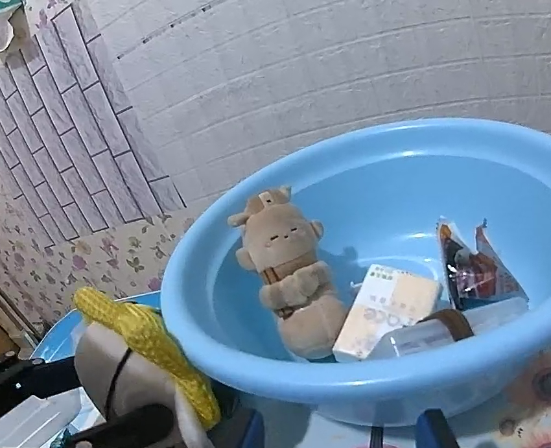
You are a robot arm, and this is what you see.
> Guess how far the spot at <48, 439> is from the lens. Answer in centimeters. Answer in JSON.
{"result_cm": 27.9}
> Which is closest to the camera between the spot at <450, 159> and the spot at <106, 140>? Answer in JSON.
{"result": "spot at <450, 159>"}
> Is the spot at <298, 17> at less than 96 cm from the camera? Answer in JSON.
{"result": true}
> Please give distance of the spot at <208, 214> from the spot at <298, 17>. Answer in centimeters. Answer in JSON.
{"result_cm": 51.0}
> Please tell me the depth of the spot at <208, 214> as seen from the camera. Answer in centimeters. Answer in JSON.
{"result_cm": 27.3}
> What distance is there between the spot at <131, 408> and the spot at <23, 163> in centimeters? Answer in JSON.
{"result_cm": 112.8}
> Distance, the spot at <450, 159> to the spot at <48, 439> in centimeters? Answer in JSON.
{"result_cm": 41.1}
> Estimate the camera's range to the spot at <23, 163>. Answer in centimeters. Answer in JSON.
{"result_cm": 100.6}
